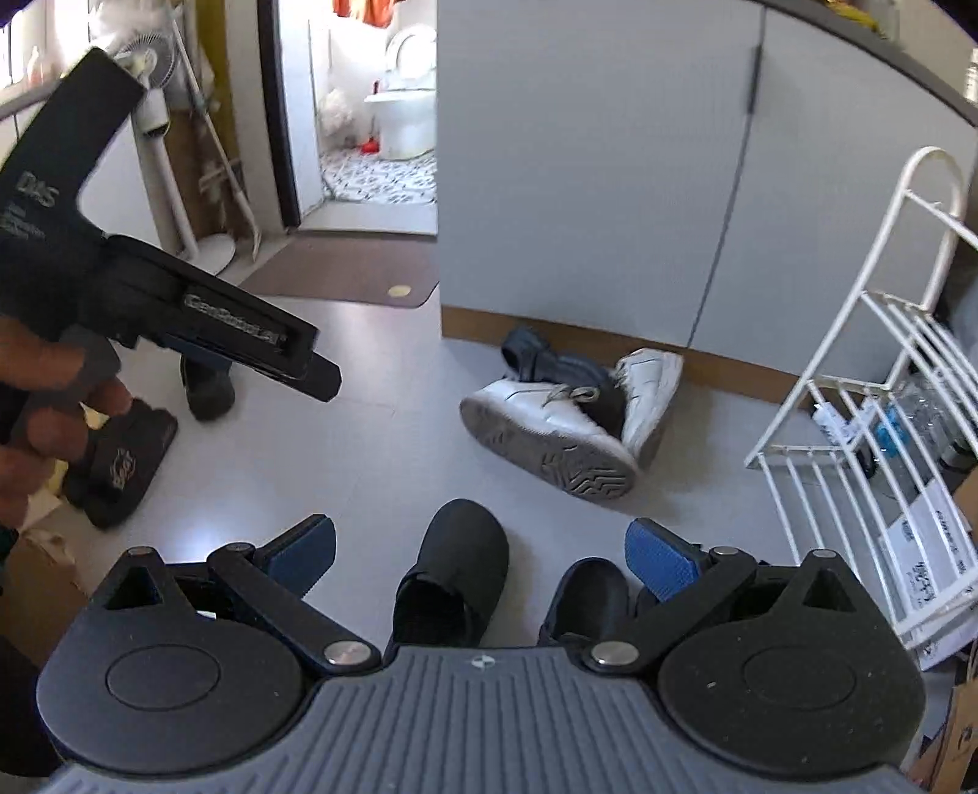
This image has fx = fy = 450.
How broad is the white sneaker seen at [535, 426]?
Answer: roughly 15.0 cm
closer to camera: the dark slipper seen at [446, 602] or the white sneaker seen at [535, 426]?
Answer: the dark slipper
